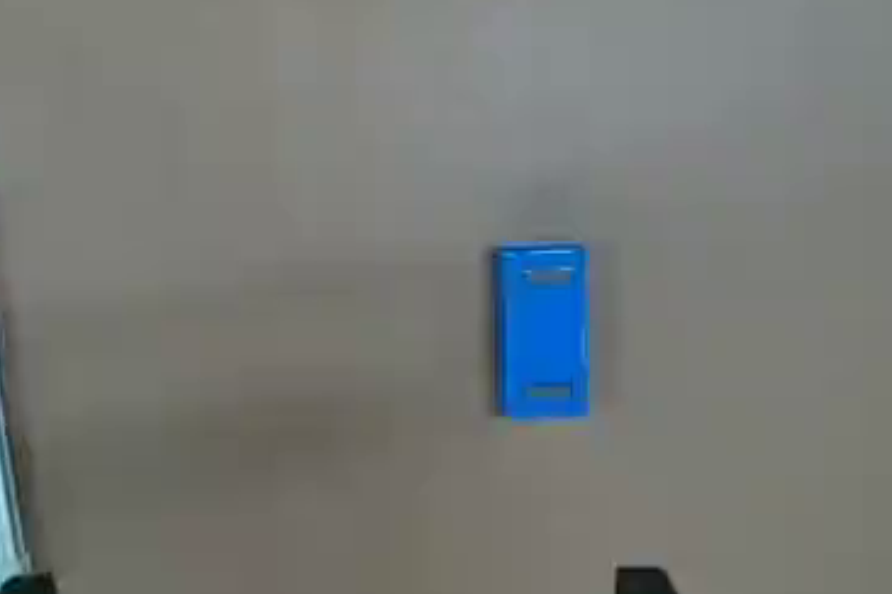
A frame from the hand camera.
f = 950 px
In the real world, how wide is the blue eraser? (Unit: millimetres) Probably around 54 mm.
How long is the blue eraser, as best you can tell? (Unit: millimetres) 109 mm.
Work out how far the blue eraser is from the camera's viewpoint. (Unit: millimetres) I'd say 581 mm.
